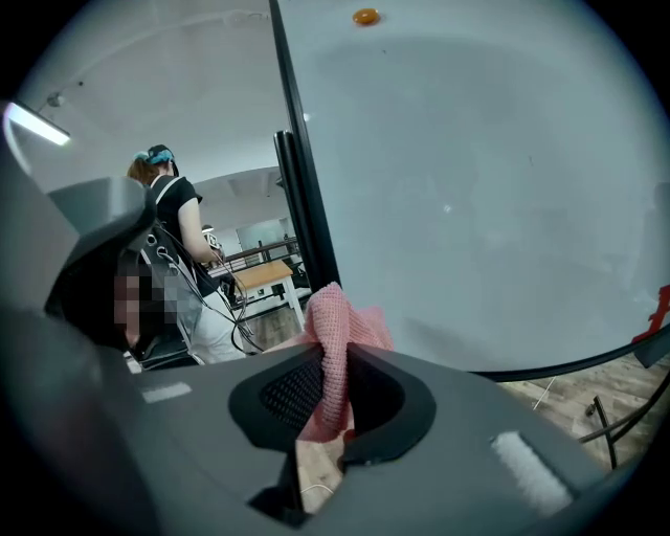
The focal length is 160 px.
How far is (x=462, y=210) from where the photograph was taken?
0.339 ft

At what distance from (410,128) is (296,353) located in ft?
0.607

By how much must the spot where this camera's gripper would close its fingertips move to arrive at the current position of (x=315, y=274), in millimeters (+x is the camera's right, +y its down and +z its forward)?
(-16, -43, 73)

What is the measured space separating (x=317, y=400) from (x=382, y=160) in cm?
19.3

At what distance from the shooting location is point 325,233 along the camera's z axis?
0.168 meters

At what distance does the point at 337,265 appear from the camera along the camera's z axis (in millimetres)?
176

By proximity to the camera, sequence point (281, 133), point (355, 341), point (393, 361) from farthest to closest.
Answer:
1. point (281, 133)
2. point (355, 341)
3. point (393, 361)

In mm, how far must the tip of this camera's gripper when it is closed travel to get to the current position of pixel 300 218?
123

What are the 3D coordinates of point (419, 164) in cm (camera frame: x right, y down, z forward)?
(6.9, -8.3, 10.8)

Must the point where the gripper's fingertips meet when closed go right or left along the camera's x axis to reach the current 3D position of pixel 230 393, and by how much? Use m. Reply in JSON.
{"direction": "left", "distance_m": 0.031}

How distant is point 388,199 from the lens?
13.0cm

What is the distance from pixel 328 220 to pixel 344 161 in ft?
0.202

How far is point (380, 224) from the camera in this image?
0.464 feet

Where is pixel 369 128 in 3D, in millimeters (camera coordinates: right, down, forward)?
(30, -125, 115)

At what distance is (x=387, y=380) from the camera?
0.202ft

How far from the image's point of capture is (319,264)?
0.179 metres

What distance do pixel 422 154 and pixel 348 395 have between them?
19.1cm

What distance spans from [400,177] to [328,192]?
7.2 cm

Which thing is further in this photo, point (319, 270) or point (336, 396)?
point (319, 270)

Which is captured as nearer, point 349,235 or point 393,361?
point 393,361

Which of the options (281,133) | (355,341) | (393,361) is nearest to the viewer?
(393,361)

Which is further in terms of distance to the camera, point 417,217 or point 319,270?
point 319,270

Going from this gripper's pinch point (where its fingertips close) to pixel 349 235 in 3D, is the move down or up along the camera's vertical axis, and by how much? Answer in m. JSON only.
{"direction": "up", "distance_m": 0.085}

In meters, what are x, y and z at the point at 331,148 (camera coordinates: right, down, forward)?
(-0.004, -0.119, 0.138)

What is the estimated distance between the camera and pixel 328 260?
6.96 inches

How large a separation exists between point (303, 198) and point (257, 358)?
0.496 feet

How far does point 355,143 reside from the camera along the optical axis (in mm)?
126
